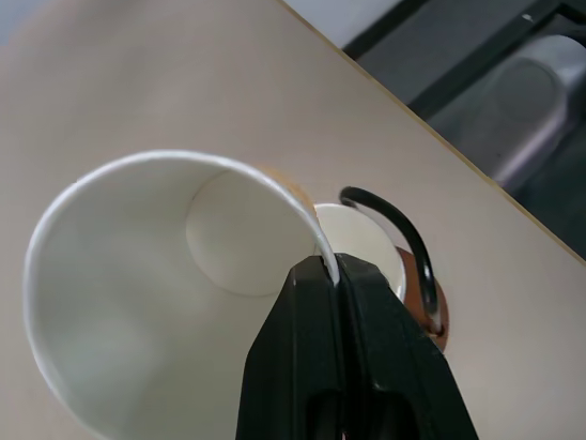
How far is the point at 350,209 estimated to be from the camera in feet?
0.685

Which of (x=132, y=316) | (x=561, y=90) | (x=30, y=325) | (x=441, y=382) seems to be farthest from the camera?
(x=561, y=90)

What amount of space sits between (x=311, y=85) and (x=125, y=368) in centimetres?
30.0

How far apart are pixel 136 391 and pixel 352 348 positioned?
62 millimetres

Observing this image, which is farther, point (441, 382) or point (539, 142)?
point (539, 142)

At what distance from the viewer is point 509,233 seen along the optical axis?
275 millimetres

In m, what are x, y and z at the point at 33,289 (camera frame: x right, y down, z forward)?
(-0.053, 0.014, 0.084)

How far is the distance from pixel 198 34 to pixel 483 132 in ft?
1.029

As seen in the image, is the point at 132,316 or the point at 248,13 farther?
the point at 248,13

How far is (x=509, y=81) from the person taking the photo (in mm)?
420

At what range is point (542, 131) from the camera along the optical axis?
41.7 cm

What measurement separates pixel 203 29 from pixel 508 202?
1.044 feet

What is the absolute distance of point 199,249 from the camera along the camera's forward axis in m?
0.153

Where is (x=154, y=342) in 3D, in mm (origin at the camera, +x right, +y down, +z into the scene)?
(-41, 36, 121)

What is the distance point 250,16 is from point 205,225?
316mm

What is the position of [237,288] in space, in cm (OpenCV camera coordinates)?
(-2.1, 2.6, 15.7)

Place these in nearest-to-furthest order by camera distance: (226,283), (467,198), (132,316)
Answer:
(132,316) → (226,283) → (467,198)

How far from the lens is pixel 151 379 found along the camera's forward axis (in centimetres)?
10.7

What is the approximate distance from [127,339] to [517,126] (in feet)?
1.433

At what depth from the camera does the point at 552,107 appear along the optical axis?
400mm

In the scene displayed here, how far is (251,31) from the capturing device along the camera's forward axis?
394 mm

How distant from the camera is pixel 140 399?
9.8 centimetres
